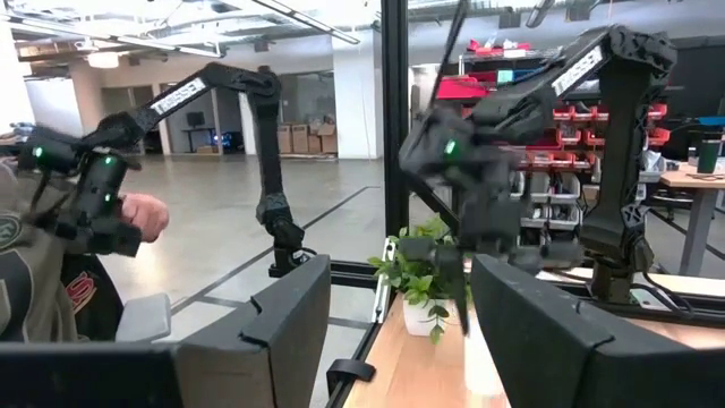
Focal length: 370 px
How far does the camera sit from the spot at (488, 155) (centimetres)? 37.1
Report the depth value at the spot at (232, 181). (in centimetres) 528.7
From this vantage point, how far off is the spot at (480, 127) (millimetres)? 388
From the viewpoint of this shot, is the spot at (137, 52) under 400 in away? Yes
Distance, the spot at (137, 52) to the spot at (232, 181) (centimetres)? 236.0
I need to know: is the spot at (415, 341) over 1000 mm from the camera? No
